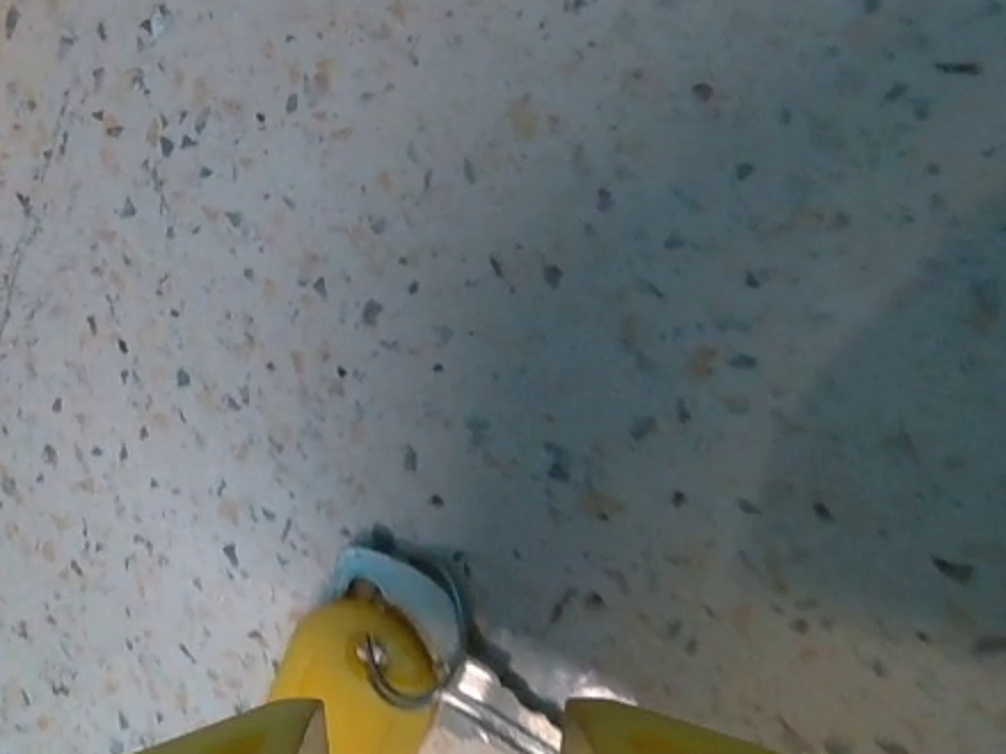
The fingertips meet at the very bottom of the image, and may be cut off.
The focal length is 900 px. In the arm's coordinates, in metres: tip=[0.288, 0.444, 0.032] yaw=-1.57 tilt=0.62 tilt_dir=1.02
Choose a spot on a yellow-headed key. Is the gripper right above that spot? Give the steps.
Yellow-headed key: at (353, 720)
Spot straight below the gripper: (519, 681)
Gap right in the image ~ -0.021 m
Gap up in the image ~ -0.008 m
Image right, in the arm's axes = (cos(yaw), sin(yaw)) = (cos(-1.57), sin(-1.57)) = (0.001, -1.000)
Image up, in the arm's axes = (-sin(yaw), cos(yaw)) = (1.000, 0.001)
Move = gap right * image right + gap up * image up = -0.021 * (0.001, -1.000) + (-0.008) * (1.000, 0.001) = (-0.008, 0.021) m
New position = tip + move = (0.288, 0.444) + (-0.008, 0.021) = (0.280, 0.465) m
Distance to move = sqrt((-0.008)**2 + 0.021**2) = 0.022 m
Lined up (within 0.02 m)? 0.022 >= 0.02, so no
